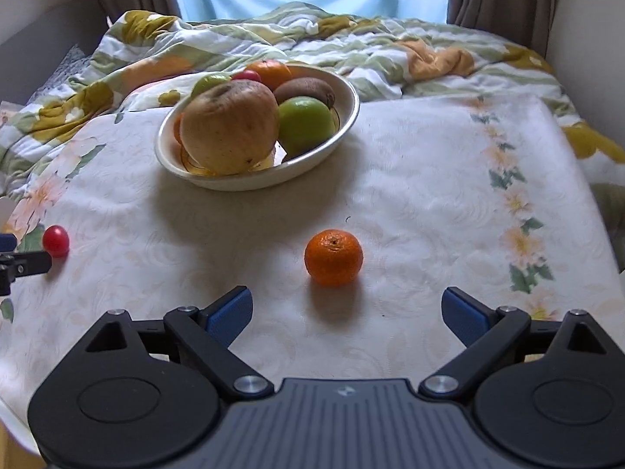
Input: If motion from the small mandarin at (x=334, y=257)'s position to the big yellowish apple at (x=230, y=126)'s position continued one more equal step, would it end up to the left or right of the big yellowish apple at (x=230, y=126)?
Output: left
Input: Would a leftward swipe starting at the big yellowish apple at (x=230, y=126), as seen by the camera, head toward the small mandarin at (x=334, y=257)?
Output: no
